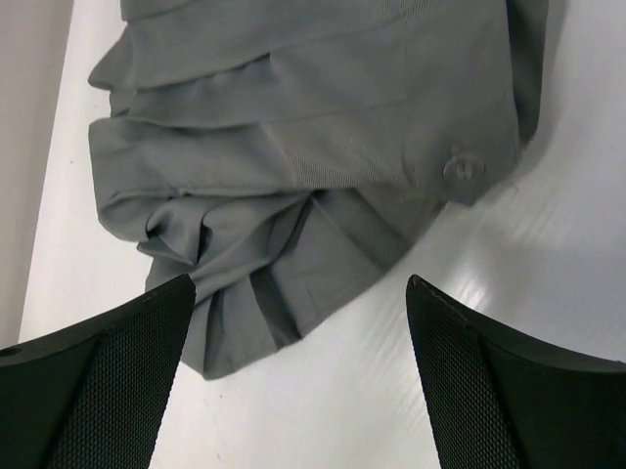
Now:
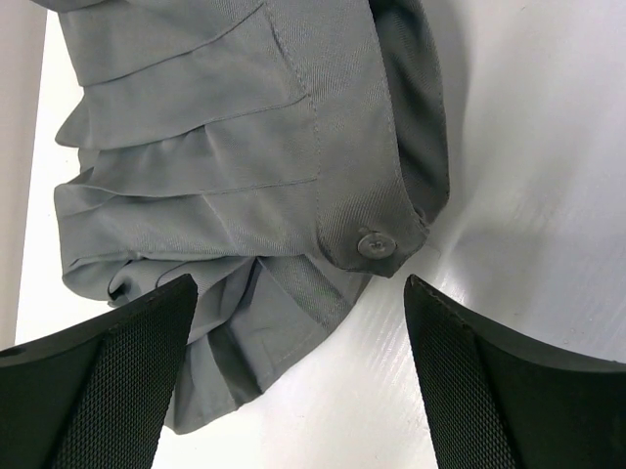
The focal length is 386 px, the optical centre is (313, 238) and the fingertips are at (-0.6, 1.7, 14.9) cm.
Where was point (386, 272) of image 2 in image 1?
[468, 199]
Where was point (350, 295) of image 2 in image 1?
[411, 234]
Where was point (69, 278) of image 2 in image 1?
[105, 214]
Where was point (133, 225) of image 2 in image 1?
[179, 158]
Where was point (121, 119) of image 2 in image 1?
[170, 53]
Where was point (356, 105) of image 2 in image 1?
[461, 19]
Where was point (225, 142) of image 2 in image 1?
[294, 68]
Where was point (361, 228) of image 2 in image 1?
[450, 148]
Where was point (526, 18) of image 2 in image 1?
out of view
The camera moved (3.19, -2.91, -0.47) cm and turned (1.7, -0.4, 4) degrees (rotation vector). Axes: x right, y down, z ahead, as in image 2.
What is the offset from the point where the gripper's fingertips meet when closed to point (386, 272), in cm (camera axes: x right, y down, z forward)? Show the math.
In image 1: (468, 199)
Lens distortion: small
Corrected for the turn = (468, 199) rotated by (-1.7, 0.4, -4) degrees = (468, 200)
Parallax in x = 468 - 386 = 82 px
Pixels from centre = 468 - 313 = 155 px
Depth = (focal length × move right - pixels from centre × move ahead) / parallax = (386 × 3.19 - 155 × (-0.47)) / 82 = (1231.34 - (-72.85)) / 82 = 1304.19 / 82 = 15.9 cm
Right of the camera = (x - centre x) × depth / focal length = (386 - 313) × 15.9 / 386 = 3.0 cm
Down from the camera = (y - centre y) × depth / focal length = (272 - 238) × 15.9 / 386 = 1.4 cm
From the fingertips = (right, down, depth) - fingertips = (3.0, 1.4, 15.9) - (-0.6, 1.7, 14.9) = (3.6, -0.3, 1.0) cm
Between the fingers? maybe
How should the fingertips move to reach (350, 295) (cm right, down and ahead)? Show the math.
In image 1: (411, 234)
Lens distortion: small
Corrected for the turn = (411, 234) rotated by (-1.7, 0.4, -4) degrees = (414, 239)
Parallax in x = 414 - 350 = 64 px
Pixels from centre = 414 - 313 = 101 px
Depth = (focal length × move right - pixels from centre × move ahead) / parallax = (386 × 3.19 - 101 × (-0.47)) / 64 = (1231.34 - (-47.47)) / 64 = 1278.81 / 64 = 20.0 cm
Right of the camera = (x - centre x) × depth / focal length = (350 - 313) × 20.0 / 386 = 1.9 cm
Down from the camera = (y - centre y) × depth / focal length = (295 - 238) × 20.0 / 386 = 3.0 cm
From the fingertips = (right, down, depth) - fingertips = (1.9, 3.0, 20.0) - (-0.6, 1.7, 14.9) = (2.5, 1.3, 5.1) cm
Between the fingers? no
